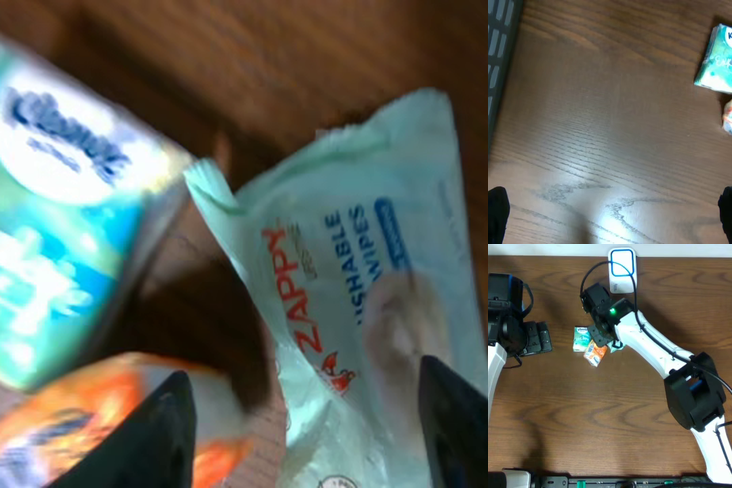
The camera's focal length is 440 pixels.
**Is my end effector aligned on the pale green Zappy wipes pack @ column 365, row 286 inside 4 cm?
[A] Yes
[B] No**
A

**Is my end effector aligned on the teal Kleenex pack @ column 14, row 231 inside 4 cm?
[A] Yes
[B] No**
B

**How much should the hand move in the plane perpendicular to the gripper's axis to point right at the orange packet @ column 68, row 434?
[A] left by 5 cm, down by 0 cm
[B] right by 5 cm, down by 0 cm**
A

